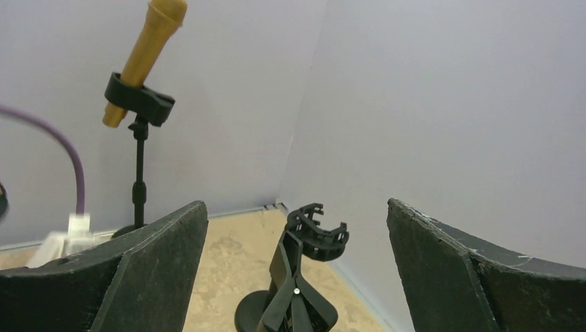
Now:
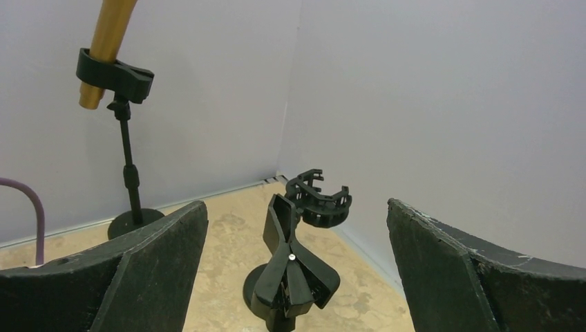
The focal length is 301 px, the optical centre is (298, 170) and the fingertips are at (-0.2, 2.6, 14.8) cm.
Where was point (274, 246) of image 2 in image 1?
[281, 279]
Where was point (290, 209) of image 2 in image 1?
[298, 246]
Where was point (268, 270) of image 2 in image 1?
[275, 302]
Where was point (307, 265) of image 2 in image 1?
[309, 299]
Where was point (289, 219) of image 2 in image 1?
[296, 256]
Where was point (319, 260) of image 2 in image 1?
[319, 295]
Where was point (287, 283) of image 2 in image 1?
[291, 315]
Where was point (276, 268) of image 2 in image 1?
[282, 300]
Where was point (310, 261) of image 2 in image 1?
[312, 295]
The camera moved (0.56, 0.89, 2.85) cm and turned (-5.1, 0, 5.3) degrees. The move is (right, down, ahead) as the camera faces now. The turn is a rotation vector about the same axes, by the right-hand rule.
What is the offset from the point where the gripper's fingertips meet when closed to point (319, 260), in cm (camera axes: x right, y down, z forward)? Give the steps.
Same point in image 1: (319, 295)
Lens distortion: small
With the camera's turn undone = (319, 295) rotated by (5.1, 0, -5.3) degrees = (328, 262)
Parallax in x = 328 - 319 = 9 px, too small to triangulate
Depth by eye: about 18.5 cm
Right of the camera = (x - centre x) * depth / focal length = (319 - 298) * 18.5 / 301 = 1.3 cm
Down from the camera = (y - centre y) * depth / focal length = (260 - 170) * 18.5 / 301 = 5.5 cm
Offset = (right, down, depth) - fingertips = (1.3, 5.5, 18.5) - (-0.2, 2.6, 14.8) = (1.5, 2.9, 3.7) cm
If I closed now, would that point be between the fingertips? no
